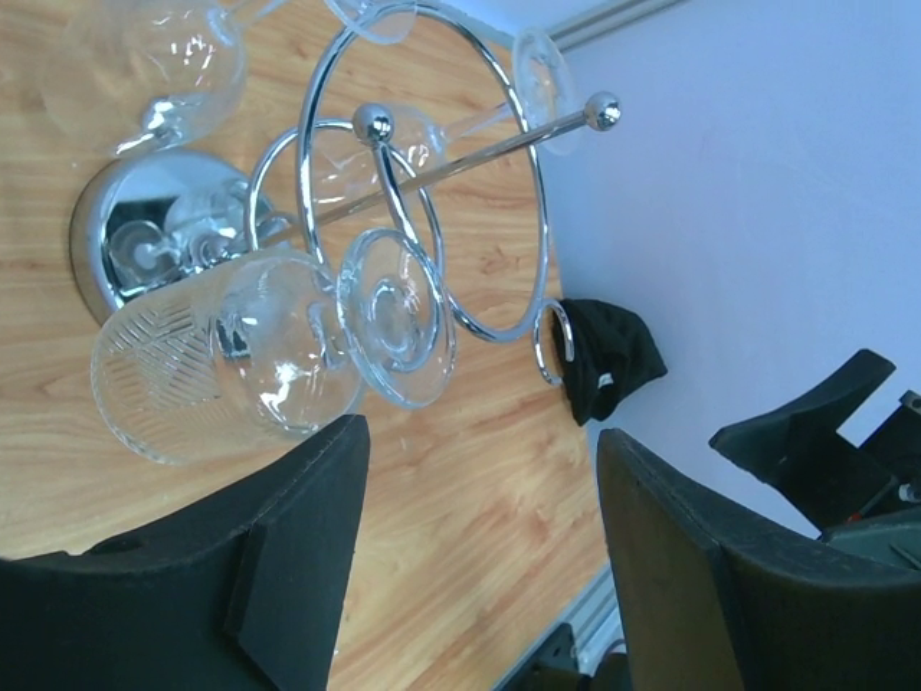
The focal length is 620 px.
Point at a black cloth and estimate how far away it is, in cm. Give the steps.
Position in the image: (616, 363)
Opposite edges: (589, 300), (622, 400)
Size in pixels = sqrt((622 - 589)^2 + (400 - 300)^2) = 105 px
Physical size ≈ 13.8 cm
Depth = focal length * physical size / size in pixels = 620 * 13.8 / 105 = 81.5 cm
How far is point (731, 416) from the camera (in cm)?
82.2
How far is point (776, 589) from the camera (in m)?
0.056
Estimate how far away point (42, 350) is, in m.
0.335
